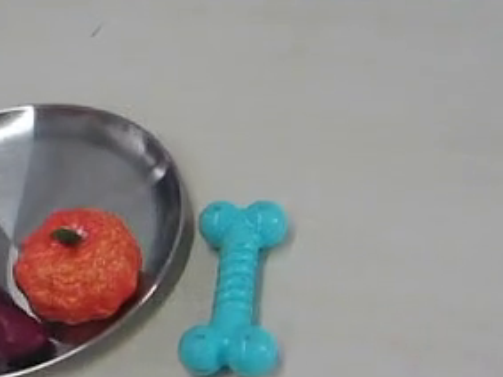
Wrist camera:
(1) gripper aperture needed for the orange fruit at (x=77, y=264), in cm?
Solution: 8 centimetres
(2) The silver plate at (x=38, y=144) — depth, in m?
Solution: 0.69 metres
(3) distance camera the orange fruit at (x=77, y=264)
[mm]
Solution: 542 millimetres
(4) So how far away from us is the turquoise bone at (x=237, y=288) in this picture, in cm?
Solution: 55 centimetres
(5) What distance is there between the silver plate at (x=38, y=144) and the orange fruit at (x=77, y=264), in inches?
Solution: 7 inches
